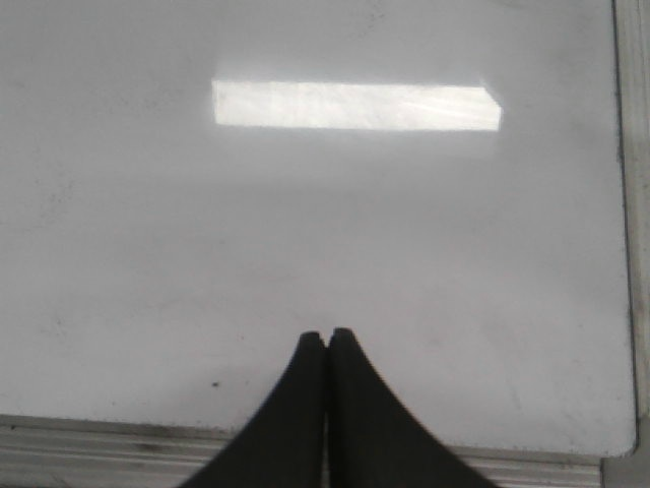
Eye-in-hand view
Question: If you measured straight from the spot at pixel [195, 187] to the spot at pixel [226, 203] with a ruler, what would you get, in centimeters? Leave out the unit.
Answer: 1.2

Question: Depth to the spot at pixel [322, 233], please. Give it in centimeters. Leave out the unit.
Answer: 16.2

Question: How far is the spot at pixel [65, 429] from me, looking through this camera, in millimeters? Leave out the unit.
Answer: 144

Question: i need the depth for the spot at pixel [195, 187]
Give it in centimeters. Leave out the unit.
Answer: 16.2

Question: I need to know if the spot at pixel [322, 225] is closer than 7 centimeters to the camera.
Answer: no

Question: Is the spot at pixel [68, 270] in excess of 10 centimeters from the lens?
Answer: yes

